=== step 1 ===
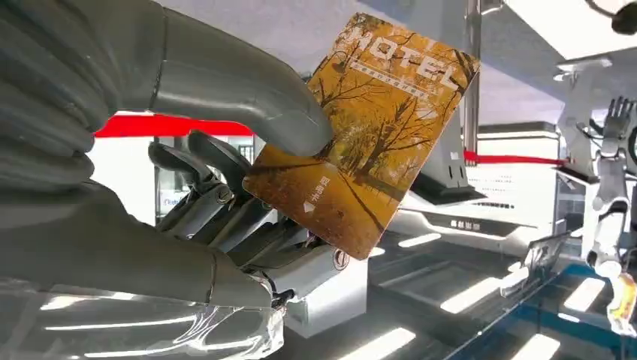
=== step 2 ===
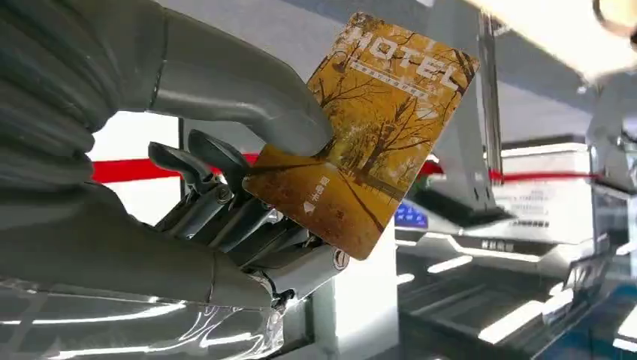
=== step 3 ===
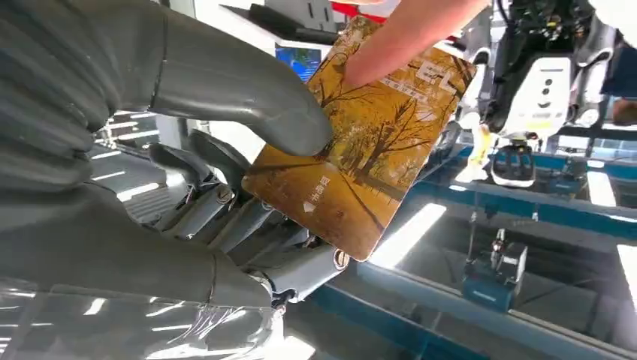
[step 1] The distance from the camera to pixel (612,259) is 4.7 ft.
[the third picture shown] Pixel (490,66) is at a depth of 5.1 ft.
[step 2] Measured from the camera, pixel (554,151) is 20.2 ft away.
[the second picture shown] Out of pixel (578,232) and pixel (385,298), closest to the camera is pixel (385,298).
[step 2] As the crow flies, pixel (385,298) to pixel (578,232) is 15.4 ft.
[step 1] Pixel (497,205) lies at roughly 22.2 ft from the camera.
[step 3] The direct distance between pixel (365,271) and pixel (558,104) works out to 5.5 ft.
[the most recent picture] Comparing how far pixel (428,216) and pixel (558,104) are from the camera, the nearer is pixel (558,104).
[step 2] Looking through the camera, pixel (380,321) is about 11.7 ft away.
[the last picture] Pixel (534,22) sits 4.8 ft from the camera.
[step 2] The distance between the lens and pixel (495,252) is 22.6 ft.
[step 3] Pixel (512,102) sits 5.0 ft from the camera.
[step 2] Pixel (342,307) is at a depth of 10.6 ft.
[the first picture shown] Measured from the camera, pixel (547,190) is 20.5 ft away.
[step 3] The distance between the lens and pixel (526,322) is 6.3 ft.
